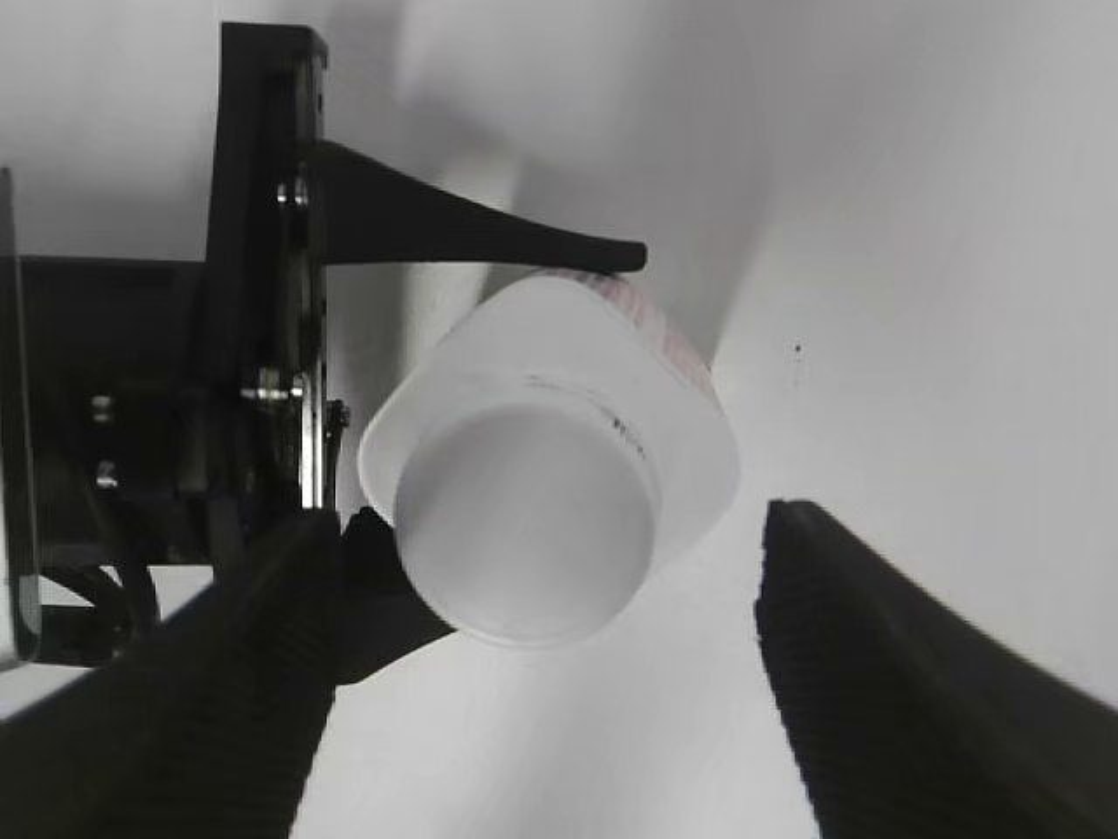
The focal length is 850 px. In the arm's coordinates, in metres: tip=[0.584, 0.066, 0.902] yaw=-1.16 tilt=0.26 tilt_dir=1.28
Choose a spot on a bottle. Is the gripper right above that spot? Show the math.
Bottle: at (552, 455)
Where the gripper would land: (557, 562)
Gap right in the image ≈ -0.001 m
Gap up in the image ≈ 0.016 m
Image right, in the arm's axes = (cos(yaw), sin(yaw)) = (cos(-1.16), sin(-1.16)) = (0.399, -0.917)
Image up, in the arm's axes = (-sin(yaw), cos(yaw)) = (0.917, 0.399)
Move = gap right × image right + gap up × image up = -0.001 × (0.399, -0.917) + 0.016 × (0.917, 0.399) = (0.014, 0.007) m
Target = tip + move = (0.584, 0.066) + (0.014, 0.007) = (0.598, 0.073) m
Distance to move = √(0.014² + 0.007²) = 0.016 m
Lined up (within 0.02 m)? 0.016 < 0.02, so yes
